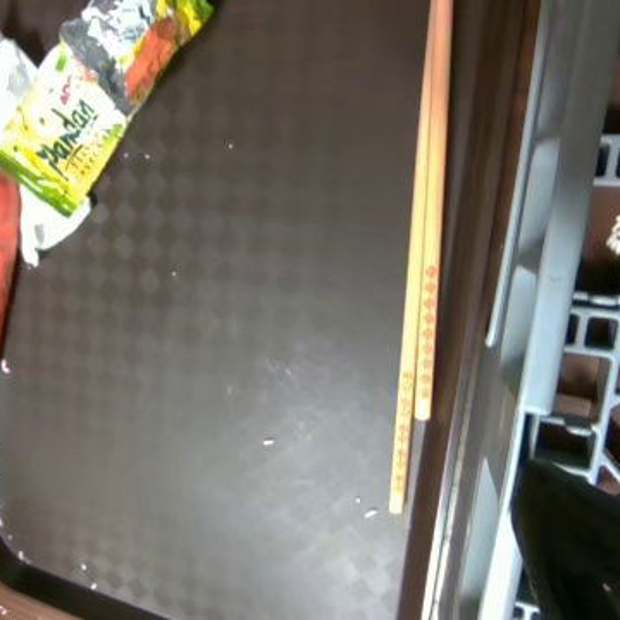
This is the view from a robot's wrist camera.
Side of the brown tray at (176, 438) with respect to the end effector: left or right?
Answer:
left
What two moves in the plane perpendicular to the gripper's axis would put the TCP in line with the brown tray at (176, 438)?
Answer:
left by 1.3 in, down by 5.1 in
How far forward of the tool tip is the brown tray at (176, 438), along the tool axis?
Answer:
7.4 in
